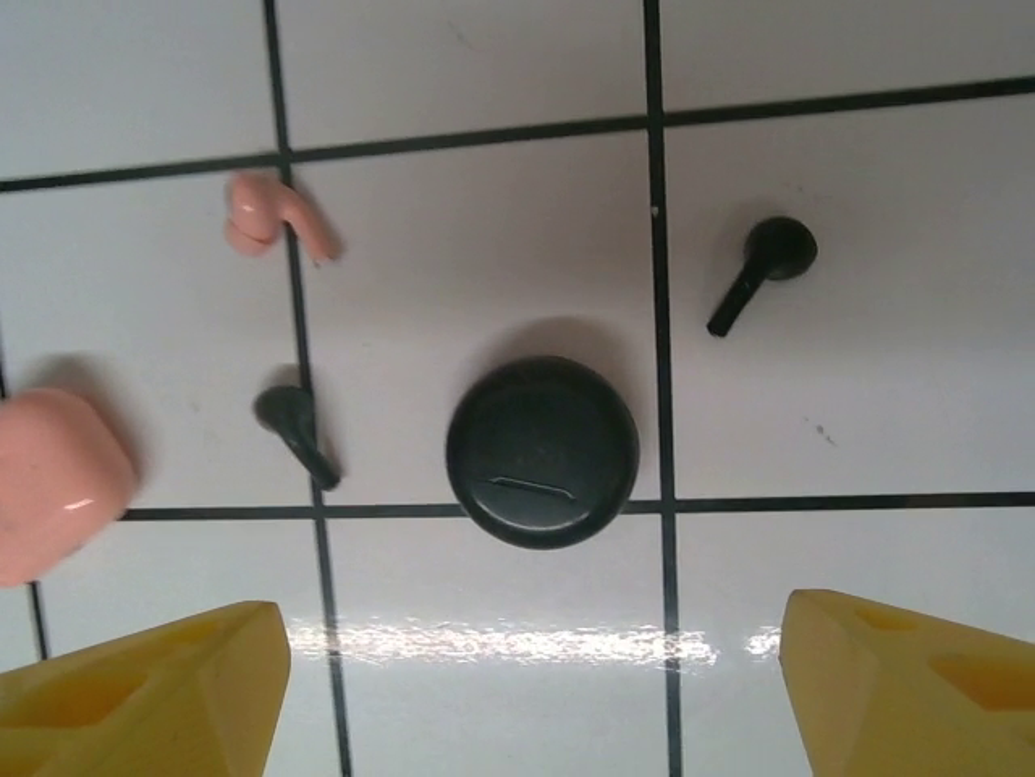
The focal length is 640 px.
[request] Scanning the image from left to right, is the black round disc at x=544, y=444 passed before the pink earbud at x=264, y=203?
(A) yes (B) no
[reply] (B)
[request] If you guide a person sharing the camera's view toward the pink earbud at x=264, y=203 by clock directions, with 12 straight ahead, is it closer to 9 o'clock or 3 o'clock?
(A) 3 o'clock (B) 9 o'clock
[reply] (B)
